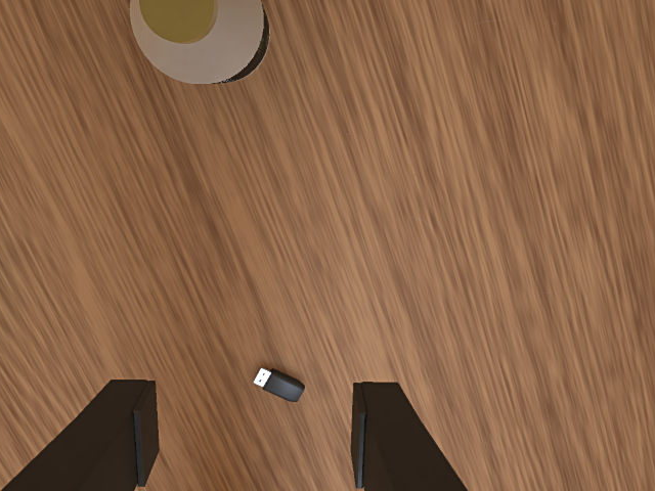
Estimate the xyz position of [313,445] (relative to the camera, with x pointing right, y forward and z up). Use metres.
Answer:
(-0.012, 0.481, -0.169)

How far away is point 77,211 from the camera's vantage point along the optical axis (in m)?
0.412

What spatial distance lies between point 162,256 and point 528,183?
279 mm

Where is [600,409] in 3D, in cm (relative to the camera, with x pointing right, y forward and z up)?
(22.8, 48.8, -13.8)

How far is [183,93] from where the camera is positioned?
15.52 inches

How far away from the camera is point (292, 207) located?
0.422 m

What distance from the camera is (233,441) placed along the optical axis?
1.559 ft

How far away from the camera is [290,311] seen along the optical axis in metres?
0.445

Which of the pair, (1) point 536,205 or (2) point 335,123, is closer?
(2) point 335,123

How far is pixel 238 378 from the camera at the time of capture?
1.507ft

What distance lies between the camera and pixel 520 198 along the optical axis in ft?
1.416

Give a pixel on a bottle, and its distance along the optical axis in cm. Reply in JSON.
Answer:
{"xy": [209, 51], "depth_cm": 26.0}

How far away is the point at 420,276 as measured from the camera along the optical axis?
44.4 cm

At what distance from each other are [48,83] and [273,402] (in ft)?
0.966

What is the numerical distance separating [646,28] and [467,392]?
30.0cm

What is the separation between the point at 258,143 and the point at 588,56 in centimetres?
23.9

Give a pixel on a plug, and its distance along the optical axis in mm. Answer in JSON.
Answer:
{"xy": [279, 384], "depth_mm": 452}

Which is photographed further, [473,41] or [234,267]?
[234,267]
